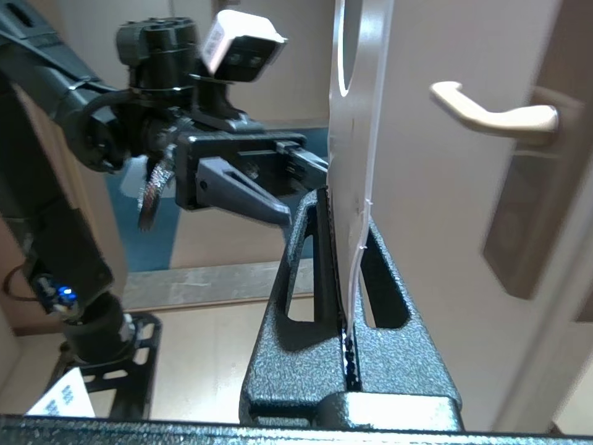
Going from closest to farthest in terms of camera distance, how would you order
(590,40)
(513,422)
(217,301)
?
(590,40), (513,422), (217,301)

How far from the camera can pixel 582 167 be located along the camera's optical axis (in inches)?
10.82

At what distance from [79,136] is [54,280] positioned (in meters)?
0.236

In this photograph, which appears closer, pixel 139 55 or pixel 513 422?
pixel 139 55

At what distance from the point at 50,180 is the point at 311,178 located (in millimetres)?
354

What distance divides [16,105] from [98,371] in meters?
0.371

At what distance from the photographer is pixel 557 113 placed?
285 mm

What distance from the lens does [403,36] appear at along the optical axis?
0.635m

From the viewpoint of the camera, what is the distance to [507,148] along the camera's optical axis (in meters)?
0.369

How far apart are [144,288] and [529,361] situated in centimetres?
151.4

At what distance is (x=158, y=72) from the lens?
32.5cm

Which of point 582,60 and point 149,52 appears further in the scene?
point 149,52

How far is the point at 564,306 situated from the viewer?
0.308 metres

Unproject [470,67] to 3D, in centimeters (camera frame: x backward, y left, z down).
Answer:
(-43.4, -19.0, -16.9)

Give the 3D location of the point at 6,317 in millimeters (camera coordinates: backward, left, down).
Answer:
(-1272, 954, 312)

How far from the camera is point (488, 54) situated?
399 millimetres

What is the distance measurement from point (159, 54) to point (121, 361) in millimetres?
455

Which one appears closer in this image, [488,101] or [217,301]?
[488,101]

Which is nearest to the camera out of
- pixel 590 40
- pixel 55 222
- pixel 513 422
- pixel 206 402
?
pixel 590 40

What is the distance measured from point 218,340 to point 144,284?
47.7 cm

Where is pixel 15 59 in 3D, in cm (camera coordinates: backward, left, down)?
(-35.8, 25.9, -15.0)

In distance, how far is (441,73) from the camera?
1.670 ft

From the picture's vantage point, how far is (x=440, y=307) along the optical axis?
1.743 ft
